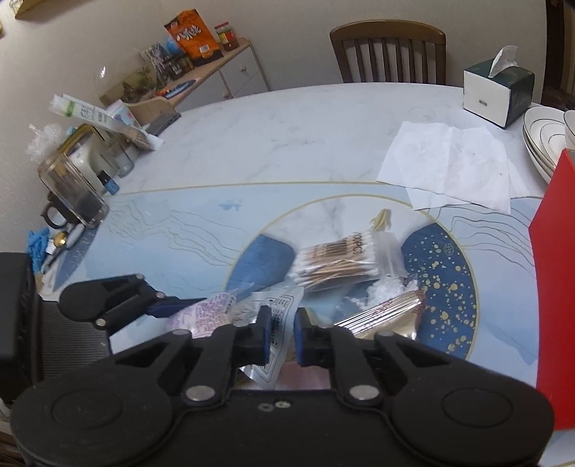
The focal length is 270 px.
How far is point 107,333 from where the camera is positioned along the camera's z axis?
0.163m

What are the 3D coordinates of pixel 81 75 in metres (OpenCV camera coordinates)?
(-0.685, -0.549, 0.625)

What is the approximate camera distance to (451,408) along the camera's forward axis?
0.137 feet

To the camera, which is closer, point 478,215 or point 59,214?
point 478,215

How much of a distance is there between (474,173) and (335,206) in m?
0.179

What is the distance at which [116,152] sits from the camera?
528mm

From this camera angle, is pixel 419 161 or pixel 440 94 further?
pixel 440 94

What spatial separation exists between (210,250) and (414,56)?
1.047 metres

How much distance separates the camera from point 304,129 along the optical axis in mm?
428

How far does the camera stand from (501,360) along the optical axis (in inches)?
6.16

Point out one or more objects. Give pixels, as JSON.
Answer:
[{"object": "glass jug", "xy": [71, 191]}]

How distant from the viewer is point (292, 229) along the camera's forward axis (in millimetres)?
305

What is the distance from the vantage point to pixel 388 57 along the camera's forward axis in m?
0.897

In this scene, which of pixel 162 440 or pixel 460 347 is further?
pixel 460 347

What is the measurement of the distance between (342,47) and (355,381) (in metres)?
1.168

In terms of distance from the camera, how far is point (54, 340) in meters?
0.130

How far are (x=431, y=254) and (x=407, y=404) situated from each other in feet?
0.724

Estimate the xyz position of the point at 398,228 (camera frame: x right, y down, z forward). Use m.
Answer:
(0.111, -0.006, 0.265)
